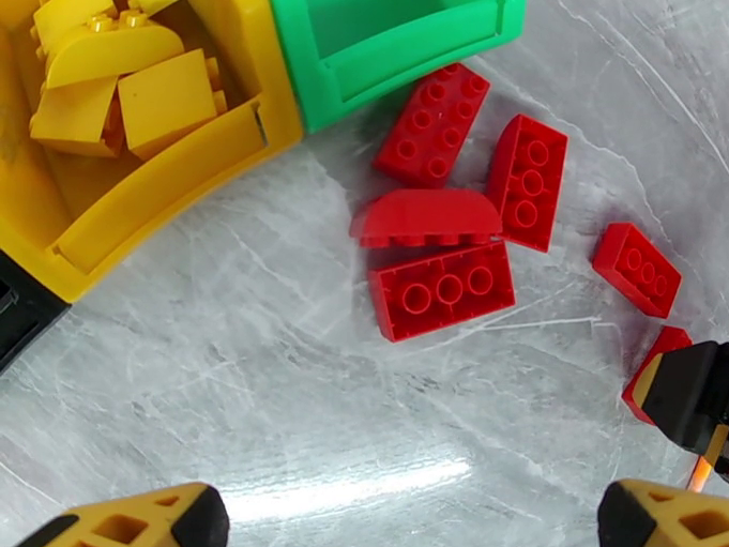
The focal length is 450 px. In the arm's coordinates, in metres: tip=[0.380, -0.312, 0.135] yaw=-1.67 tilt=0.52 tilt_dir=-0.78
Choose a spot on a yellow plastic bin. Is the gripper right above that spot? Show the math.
Yellow plastic bin: pixel (128, 193)
Going straight down, the gripper lands at: (327, 372)
Error right in the picture ≈ -0.081 m
Error up in the picture ≈ 0.079 m
Picture right, in the arm's axes = (cos(yaw), sin(yaw)) = (cos(-1.67), sin(-1.67)) = (-0.099, -0.995)
Picture up, in the arm's axes = (-sin(yaw), cos(yaw)) = (0.995, -0.099)
Move = error right · picture right + error up · picture up = -0.081 · (-0.099, -0.995) + 0.079 · (0.995, -0.099) = (0.087, 0.073) m
Target = tip + move = (0.380, -0.312) + (0.087, 0.073) = (0.467, -0.239) m
Length of the move = √(0.087² + 0.073²) = 0.114 m
Lined up (within 0.02 m)? 0.114 ≥ 0.02, so no
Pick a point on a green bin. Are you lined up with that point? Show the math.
Green bin: pixel (367, 24)
Going straight down, the gripper lands at: (327, 372)
Error right in the picture ≈ 0.016 m
Error up in the picture ≈ 0.173 m
Picture right, in the arm's axes = (cos(yaw), sin(yaw)) = (cos(-1.67), sin(-1.67)) = (-0.099, -0.995)
Picture up, in the arm's axes = (-sin(yaw), cos(yaw)) = (0.995, -0.099)
Move = error right · picture right + error up · picture up = 0.016 · (-0.099, -0.995) + 0.173 · (0.995, -0.099) = (0.171, -0.033) m
Target = tip + move = (0.380, -0.312) + (0.171, -0.033) = (0.551, -0.345) m
Length of the move = √(0.171² + (-0.033)²) = 0.174 m
Lined up (within 0.02 m)? 0.174 ≥ 0.02, so no
